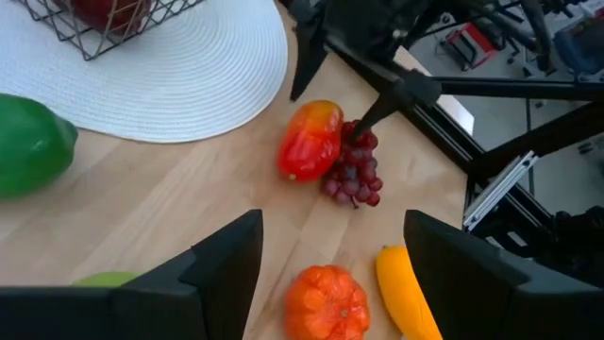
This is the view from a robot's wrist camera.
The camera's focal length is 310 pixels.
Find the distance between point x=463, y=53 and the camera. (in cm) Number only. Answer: 291.8
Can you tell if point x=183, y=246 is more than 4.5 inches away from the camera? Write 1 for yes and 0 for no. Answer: 1
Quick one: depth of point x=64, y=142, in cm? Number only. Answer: 20.5
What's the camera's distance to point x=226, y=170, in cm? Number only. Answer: 30.9
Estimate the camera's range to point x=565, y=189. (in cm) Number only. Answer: 301.0
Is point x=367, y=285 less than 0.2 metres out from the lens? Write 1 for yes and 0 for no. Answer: 0
